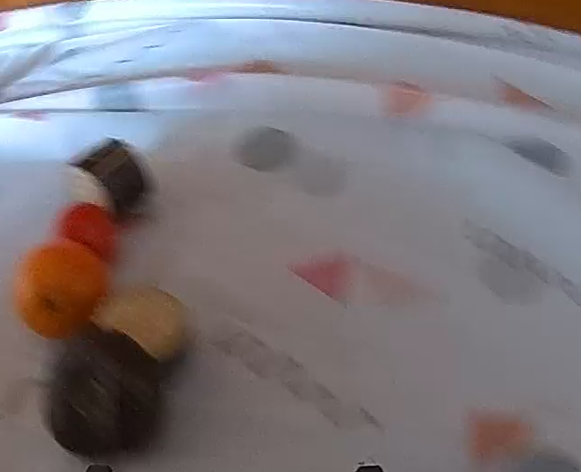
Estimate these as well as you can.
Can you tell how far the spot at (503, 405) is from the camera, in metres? 0.179
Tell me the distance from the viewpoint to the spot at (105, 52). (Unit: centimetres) 38.2
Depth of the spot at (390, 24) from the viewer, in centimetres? 35.4
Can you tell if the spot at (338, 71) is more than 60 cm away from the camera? no
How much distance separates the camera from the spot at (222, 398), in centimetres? 18.8
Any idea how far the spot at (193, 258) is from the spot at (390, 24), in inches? 8.7
